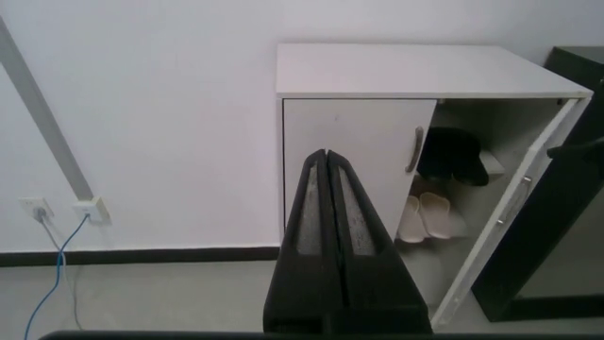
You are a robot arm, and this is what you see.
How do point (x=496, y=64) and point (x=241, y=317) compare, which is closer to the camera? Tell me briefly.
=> Point (x=496, y=64).
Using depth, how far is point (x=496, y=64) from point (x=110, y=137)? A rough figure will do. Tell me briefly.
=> Just about 81 centimetres.
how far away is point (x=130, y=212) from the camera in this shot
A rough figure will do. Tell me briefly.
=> That's 86 centimetres.
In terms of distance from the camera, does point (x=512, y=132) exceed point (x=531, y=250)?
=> no
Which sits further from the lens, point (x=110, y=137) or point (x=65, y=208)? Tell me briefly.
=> Farther: point (x=65, y=208)
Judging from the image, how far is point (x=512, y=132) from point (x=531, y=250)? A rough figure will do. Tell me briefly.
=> I get 30 centimetres.
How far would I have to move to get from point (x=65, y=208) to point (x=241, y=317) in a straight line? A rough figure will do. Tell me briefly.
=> roughly 57 centimetres
